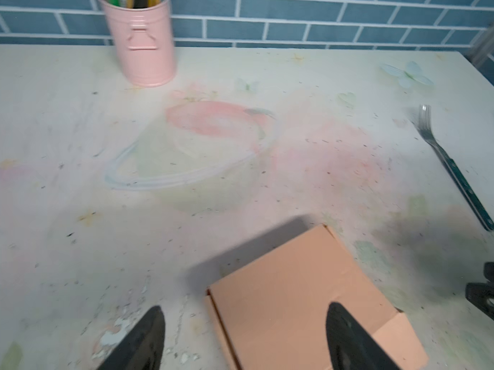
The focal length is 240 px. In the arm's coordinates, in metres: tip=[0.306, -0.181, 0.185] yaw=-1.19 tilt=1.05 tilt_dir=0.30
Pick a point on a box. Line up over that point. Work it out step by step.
Box: pixel (268, 303)
Spot straight below the gripper: (216, 332)
Gap right in the image: about 0.046 m
Gap up in the image: about 0.020 m
Image right, in the arm's axes = (cos(yaw), sin(yaw)) = (cos(-1.19), sin(-1.19)) = (0.372, -0.928)
Image up, in the arm's axes = (-sin(yaw), cos(yaw)) = (0.928, 0.372)
Move = gap right * image right + gap up * image up = 0.046 * (0.372, -0.928) + 0.020 * (0.928, 0.372) = (0.036, -0.035) m
Target = tip + move = (0.306, -0.181) + (0.036, -0.035) = (0.342, -0.216) m
Length of the move = sqrt(0.036^2 + (-0.035)^2) = 0.050 m
Lined up before the move (within 0.02 m)? 0.050 >= 0.02, so no
